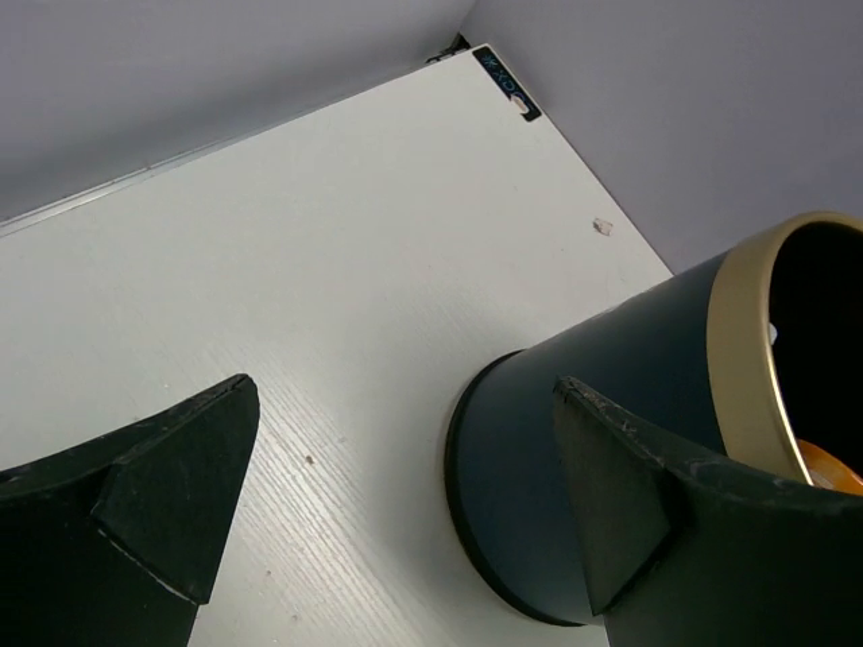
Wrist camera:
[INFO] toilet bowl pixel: Toilet bowl not found.
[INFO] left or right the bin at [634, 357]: Right.
